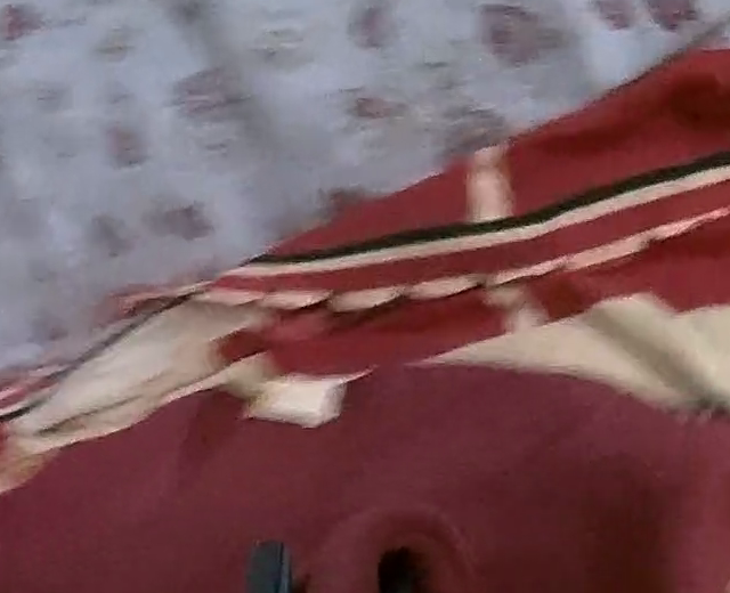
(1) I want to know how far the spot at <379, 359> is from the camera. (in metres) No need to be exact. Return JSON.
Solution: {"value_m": 0.30}
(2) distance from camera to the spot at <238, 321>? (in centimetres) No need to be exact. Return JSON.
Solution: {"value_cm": 36}
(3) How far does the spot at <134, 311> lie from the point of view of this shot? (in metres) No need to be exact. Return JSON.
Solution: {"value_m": 0.41}
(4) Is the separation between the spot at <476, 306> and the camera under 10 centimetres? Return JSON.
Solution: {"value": false}
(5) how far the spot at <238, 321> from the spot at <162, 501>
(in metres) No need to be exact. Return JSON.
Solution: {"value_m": 0.10}
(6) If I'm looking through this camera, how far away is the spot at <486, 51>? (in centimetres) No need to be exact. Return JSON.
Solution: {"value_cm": 28}
